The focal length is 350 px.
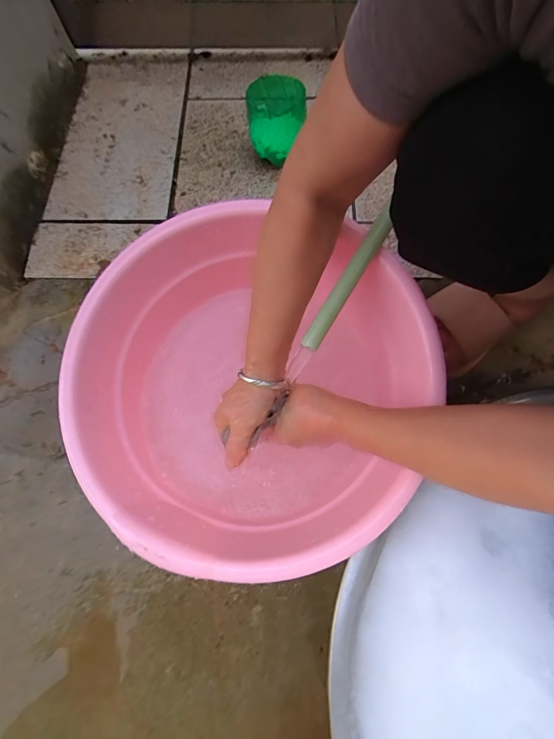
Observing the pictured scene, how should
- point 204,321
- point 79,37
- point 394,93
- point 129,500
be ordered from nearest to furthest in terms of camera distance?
point 394,93, point 129,500, point 204,321, point 79,37

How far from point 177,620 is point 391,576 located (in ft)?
0.981

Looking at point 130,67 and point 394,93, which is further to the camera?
point 130,67

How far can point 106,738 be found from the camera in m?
0.427

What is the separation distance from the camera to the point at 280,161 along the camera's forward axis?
0.596m

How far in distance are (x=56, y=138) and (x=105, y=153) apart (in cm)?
10.2

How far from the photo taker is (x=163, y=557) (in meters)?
0.321

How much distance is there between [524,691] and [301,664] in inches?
9.72

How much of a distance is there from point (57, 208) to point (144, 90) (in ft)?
1.105

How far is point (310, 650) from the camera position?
445mm

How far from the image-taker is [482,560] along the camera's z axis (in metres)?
0.360

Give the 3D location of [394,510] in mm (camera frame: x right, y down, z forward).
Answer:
(112, 134, 330)

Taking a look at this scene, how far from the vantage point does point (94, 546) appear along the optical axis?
49.0cm

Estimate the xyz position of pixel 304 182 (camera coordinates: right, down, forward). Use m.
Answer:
(0.021, -0.148, 0.275)

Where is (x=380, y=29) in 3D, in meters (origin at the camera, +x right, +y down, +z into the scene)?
(0.053, -0.174, 0.179)

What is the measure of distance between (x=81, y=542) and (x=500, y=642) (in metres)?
0.511

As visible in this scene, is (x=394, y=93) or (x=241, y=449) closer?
(x=394, y=93)

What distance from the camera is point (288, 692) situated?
1.416 ft

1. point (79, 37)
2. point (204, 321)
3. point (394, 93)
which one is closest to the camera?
point (394, 93)

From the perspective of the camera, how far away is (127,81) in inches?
28.50

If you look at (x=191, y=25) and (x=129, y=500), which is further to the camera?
(x=191, y=25)

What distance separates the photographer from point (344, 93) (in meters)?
0.217

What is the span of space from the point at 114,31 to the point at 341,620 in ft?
3.461
